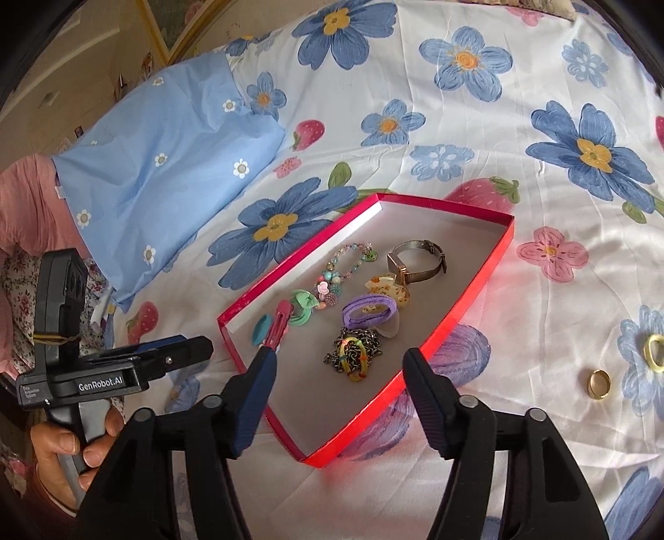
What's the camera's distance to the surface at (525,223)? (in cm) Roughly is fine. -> About 23 centimetres
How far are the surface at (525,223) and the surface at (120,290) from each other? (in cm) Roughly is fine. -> About 80 centimetres
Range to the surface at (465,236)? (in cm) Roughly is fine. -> About 25 centimetres
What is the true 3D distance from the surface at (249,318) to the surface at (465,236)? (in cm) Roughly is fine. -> About 27 centimetres
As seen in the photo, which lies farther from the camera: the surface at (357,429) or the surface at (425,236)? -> The surface at (425,236)
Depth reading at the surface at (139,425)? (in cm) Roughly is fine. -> About 5 centimetres
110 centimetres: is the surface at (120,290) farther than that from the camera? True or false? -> False
